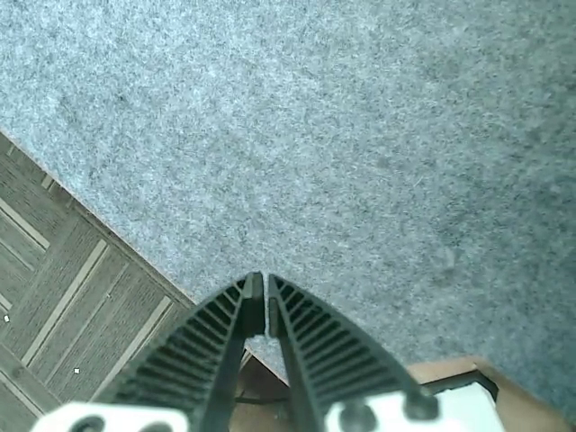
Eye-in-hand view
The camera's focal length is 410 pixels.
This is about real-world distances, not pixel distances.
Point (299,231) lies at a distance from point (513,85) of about 14 centimetres.
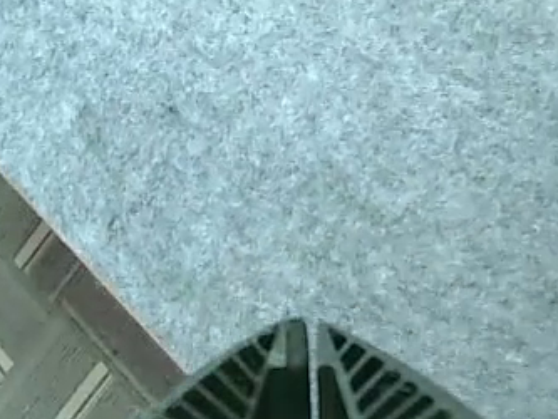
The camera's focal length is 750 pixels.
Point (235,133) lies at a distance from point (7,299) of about 103 centimetres.
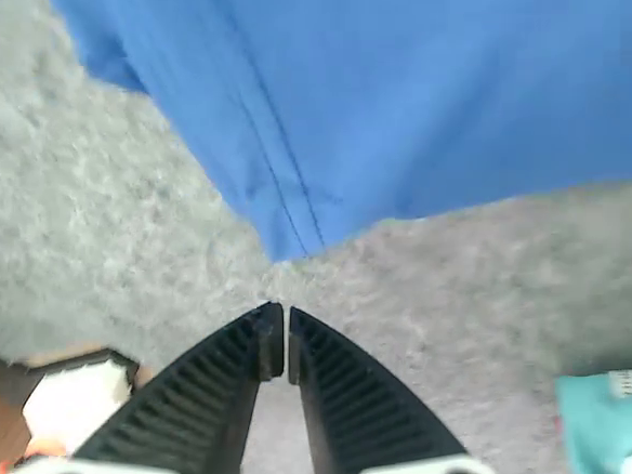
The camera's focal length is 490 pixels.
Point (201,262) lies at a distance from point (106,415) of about 11 centimetres.
